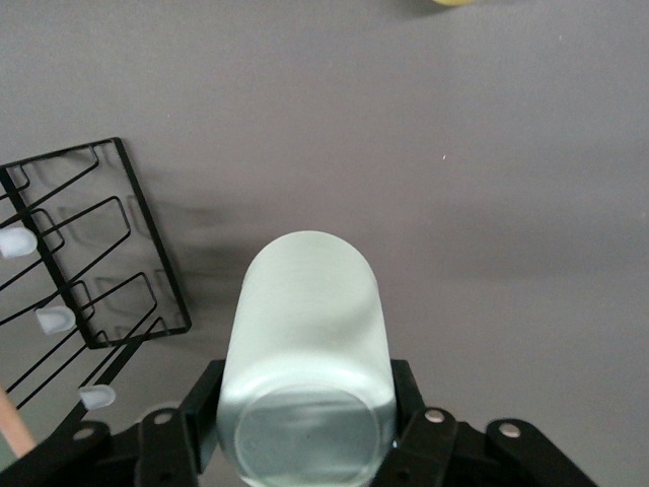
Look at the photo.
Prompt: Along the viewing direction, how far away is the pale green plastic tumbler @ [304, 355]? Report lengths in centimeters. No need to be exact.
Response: approx. 11 cm

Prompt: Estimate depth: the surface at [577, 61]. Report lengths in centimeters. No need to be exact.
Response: approx. 35 cm

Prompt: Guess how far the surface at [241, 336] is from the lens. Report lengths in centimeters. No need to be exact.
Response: approx. 13 cm

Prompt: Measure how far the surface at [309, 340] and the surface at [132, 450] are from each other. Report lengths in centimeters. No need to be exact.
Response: approx. 6 cm

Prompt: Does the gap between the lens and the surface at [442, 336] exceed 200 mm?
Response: yes

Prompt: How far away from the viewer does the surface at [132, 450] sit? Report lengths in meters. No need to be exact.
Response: approx. 0.11 m

